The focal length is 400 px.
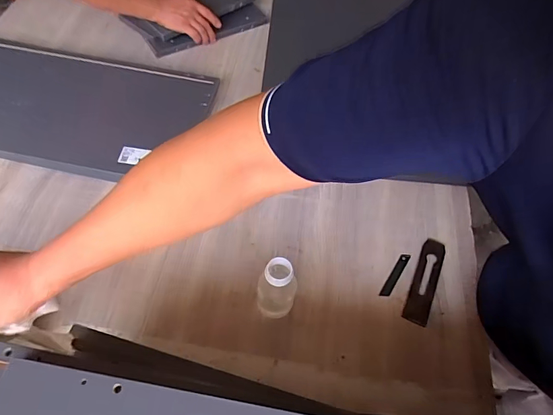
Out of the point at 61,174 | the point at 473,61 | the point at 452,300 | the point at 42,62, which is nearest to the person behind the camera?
the point at 473,61

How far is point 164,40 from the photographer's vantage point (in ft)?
3.407

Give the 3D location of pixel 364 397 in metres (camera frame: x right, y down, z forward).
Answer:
(0.136, 0.295, 0.622)

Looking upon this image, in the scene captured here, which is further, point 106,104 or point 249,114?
point 106,104

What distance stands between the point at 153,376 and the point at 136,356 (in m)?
0.044

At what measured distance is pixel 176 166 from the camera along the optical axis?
0.305 metres

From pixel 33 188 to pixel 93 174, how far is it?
117mm

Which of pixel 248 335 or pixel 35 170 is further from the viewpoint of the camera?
pixel 35 170

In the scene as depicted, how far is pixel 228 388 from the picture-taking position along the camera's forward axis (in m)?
0.513

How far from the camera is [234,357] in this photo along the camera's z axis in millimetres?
638

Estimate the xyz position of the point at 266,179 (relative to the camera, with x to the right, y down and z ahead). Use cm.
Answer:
(-0.8, -2.2, 31.8)

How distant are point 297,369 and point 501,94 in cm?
54.4

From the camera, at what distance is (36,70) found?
37.55 inches

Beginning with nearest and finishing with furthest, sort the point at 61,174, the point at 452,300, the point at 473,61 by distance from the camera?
the point at 473,61
the point at 452,300
the point at 61,174

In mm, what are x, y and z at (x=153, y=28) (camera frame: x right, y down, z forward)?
(-312, -453, 1015)

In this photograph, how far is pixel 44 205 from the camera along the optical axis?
0.766 meters

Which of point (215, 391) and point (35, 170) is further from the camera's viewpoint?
point (35, 170)

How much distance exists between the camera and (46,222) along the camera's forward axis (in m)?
0.748

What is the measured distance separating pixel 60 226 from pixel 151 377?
0.389 m

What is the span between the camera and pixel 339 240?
2.521 feet

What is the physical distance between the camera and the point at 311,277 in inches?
27.91

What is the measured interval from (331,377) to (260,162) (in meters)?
0.459

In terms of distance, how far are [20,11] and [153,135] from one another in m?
0.575
